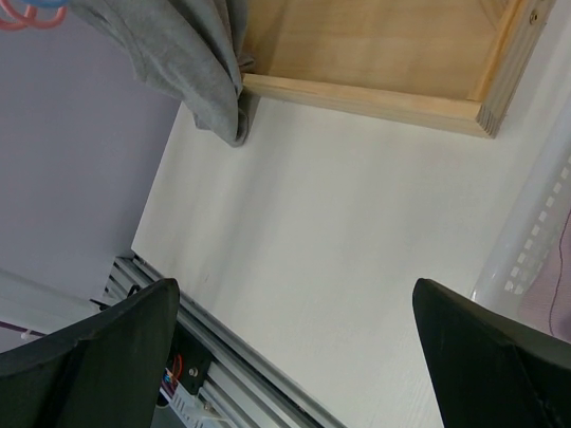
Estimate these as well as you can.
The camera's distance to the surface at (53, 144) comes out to 77.0 cm.
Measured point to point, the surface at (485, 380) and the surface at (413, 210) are 36.1 cm apart.
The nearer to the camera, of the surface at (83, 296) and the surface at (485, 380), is the surface at (485, 380).
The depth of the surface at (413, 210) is 43.7 cm.
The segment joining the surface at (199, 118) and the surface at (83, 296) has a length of 48.5 cm.
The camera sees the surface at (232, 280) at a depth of 61.7 cm.
